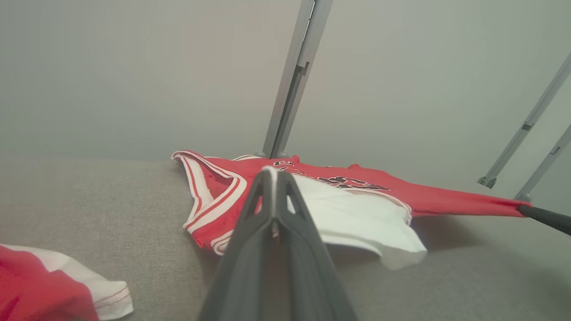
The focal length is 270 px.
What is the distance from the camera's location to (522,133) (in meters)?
1.06

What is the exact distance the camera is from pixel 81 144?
0.57 meters

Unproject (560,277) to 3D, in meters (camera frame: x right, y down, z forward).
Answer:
(0.397, 0.169, 0.367)

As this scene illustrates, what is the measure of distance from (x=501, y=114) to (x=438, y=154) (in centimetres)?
27.7

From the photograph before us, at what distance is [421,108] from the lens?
0.84m

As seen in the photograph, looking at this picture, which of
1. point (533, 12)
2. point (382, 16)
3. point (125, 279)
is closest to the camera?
point (125, 279)

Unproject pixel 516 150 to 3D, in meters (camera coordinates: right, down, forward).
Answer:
(0.971, -0.042, 1.103)

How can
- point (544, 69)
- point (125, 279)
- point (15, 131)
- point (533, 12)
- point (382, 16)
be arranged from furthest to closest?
point (544, 69) → point (533, 12) → point (382, 16) → point (15, 131) → point (125, 279)

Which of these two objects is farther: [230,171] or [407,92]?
[407,92]

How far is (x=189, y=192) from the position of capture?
1.023ft

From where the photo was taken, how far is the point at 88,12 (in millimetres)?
459

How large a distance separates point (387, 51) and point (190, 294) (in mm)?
730

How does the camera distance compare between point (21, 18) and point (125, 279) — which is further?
point (21, 18)

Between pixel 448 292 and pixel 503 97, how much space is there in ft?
3.13

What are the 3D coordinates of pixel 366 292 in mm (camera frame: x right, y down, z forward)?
(75, 122, 245)

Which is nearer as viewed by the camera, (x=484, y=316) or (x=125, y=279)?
(x=125, y=279)

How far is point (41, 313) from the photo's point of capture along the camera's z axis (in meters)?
0.14

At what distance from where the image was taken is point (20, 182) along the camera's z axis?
10.11 inches

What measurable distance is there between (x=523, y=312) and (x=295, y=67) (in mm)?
596

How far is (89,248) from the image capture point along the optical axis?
0.684ft

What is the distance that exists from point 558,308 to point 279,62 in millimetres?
628

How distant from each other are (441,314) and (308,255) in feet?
0.84

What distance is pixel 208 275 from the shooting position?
0.22 m
